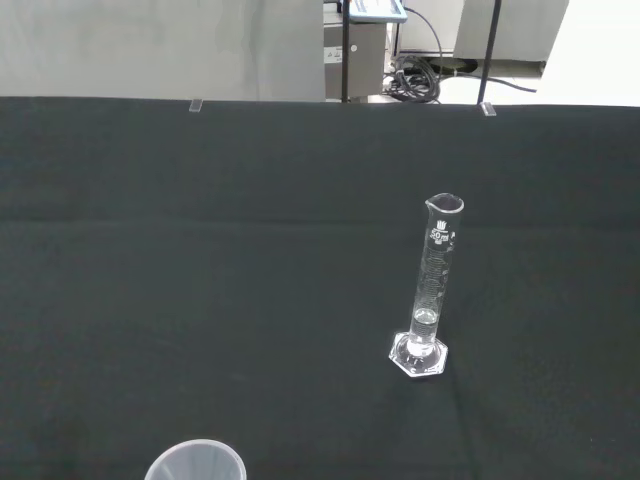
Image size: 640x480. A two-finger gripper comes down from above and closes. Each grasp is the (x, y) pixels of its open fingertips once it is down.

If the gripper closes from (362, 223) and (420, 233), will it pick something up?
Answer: No

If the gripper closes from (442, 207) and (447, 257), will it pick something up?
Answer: Yes

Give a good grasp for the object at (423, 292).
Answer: [[409, 227], [468, 238]]

